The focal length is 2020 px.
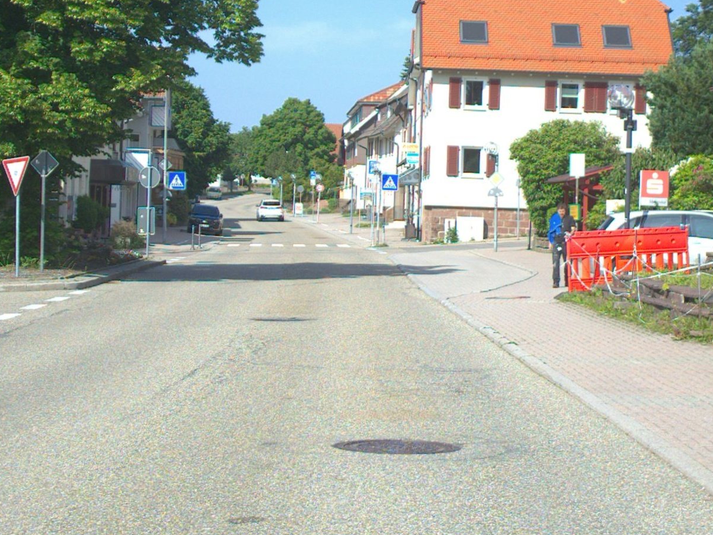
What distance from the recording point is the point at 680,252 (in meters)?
33.6

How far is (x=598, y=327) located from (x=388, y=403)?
10103 millimetres

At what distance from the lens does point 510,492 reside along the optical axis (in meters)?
11.2

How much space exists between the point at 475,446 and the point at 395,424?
132 cm

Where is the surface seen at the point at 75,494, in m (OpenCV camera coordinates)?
(-1.50, 1.20, 10.78)

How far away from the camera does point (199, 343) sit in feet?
76.2

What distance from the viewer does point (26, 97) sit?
39.4 metres

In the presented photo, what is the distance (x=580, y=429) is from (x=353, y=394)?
10.0 feet

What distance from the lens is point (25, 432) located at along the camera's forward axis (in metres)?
13.8

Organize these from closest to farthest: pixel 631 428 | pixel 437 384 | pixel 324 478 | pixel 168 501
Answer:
pixel 168 501, pixel 324 478, pixel 631 428, pixel 437 384

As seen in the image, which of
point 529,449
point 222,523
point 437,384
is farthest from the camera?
point 437,384

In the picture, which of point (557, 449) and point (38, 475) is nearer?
point (38, 475)

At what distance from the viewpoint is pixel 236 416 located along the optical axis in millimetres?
14941

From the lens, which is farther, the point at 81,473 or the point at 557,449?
the point at 557,449

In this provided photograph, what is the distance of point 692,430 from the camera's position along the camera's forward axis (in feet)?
45.6

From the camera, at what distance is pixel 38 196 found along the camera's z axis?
4330 cm

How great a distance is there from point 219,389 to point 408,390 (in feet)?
5.29

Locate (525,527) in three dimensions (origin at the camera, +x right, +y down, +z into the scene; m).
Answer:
(0.82, 1.25, 9.79)

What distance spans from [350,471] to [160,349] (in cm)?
1045

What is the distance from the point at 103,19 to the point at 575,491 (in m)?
29.8

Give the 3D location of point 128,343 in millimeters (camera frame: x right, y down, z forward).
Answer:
(-2612, 861, 23201)

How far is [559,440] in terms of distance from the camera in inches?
526

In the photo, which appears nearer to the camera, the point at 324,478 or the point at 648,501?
the point at 648,501
